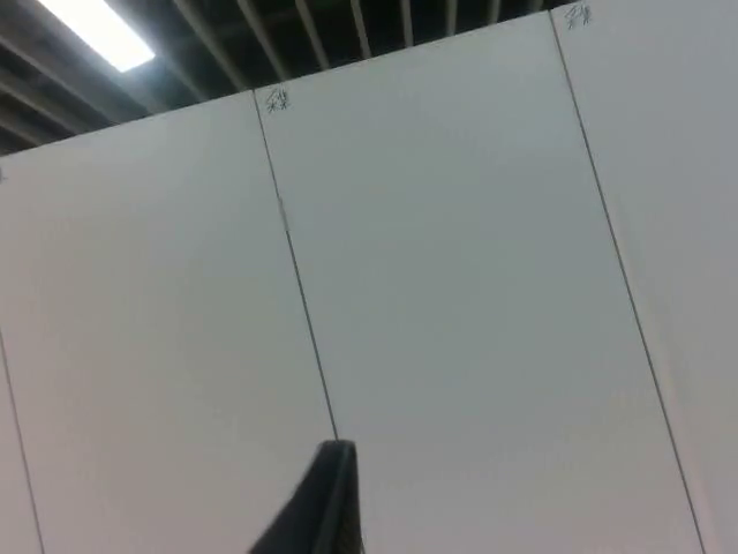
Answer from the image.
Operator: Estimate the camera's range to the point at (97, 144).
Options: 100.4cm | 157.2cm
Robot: 100.4cm
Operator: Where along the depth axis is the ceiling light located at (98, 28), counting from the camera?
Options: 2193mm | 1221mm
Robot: 2193mm
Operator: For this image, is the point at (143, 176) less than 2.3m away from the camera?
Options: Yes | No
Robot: Yes
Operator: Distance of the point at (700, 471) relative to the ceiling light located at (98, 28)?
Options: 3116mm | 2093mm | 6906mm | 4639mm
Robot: 2093mm
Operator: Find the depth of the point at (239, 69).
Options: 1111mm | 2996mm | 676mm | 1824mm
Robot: 2996mm
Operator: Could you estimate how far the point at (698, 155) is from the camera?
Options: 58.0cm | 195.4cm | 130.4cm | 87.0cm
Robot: 87.0cm
